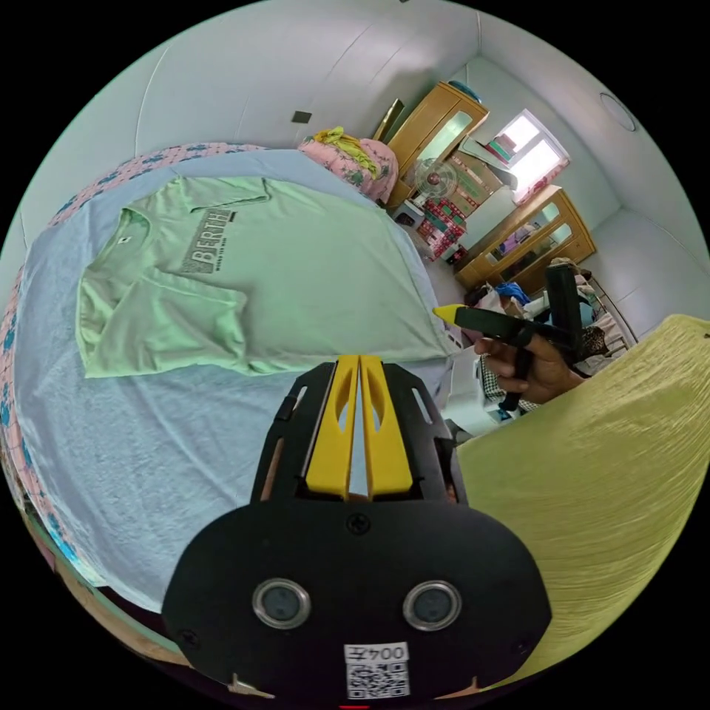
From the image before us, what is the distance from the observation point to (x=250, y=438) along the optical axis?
0.885 ft

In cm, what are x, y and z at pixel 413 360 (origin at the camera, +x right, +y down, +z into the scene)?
(13.1, -0.2, 47.3)

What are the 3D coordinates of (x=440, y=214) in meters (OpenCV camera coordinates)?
(1.173, -2.052, 2.352)

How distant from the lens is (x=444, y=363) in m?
0.525

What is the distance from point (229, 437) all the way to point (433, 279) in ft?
10.432

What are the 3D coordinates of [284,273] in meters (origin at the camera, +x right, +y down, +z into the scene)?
(-0.150, -0.183, 0.397)

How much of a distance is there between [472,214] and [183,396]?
4.085m

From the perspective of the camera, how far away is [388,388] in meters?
0.097

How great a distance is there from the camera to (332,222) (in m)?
0.547

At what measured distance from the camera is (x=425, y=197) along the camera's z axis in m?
2.025

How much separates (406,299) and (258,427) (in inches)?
18.72

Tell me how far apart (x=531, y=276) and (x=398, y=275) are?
3436mm

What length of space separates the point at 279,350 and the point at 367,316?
21.2 cm

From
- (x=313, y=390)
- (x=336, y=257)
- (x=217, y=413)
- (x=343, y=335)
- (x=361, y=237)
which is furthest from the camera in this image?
(x=361, y=237)

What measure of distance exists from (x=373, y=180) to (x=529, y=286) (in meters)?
2.952

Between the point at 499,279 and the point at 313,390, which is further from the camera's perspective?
the point at 499,279

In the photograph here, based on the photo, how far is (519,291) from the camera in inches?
71.85

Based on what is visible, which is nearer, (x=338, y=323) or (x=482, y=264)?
(x=338, y=323)

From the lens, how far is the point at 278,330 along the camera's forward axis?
1.126ft

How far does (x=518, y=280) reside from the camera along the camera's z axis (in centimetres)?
266.3

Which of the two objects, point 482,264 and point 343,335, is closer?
point 343,335

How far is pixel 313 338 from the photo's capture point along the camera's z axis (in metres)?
0.371

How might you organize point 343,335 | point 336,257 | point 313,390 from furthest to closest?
point 336,257 > point 343,335 > point 313,390
